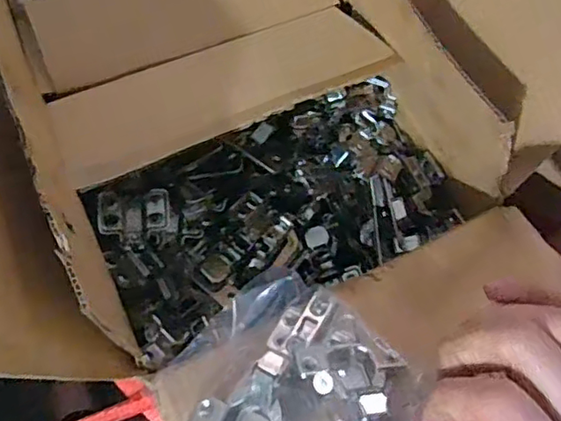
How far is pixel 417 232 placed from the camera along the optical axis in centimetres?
50.2

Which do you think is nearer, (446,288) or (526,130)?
(446,288)

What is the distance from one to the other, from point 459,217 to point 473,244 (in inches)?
3.16

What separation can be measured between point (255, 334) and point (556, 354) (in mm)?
179

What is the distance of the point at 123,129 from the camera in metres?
0.426

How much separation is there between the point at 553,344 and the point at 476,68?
248 millimetres

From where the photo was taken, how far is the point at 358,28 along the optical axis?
1.604 feet

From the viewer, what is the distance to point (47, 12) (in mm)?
494

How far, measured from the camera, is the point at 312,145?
20.17 inches

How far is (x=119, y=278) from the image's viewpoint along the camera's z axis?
0.413 metres

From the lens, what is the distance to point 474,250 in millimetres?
378

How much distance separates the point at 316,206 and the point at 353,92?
11.5cm

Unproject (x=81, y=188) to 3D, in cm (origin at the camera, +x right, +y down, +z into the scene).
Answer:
(-12.9, -1.6, 38.6)

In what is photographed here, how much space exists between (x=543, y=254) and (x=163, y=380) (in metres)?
0.250

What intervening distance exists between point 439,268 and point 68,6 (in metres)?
0.381

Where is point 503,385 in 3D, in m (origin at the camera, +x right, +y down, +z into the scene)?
(0.089, 0.068, 0.235)

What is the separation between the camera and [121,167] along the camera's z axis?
1.328 feet

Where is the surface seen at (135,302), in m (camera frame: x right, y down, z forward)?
(-0.103, 0.064, 0.429)

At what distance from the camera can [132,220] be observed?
1.447 feet
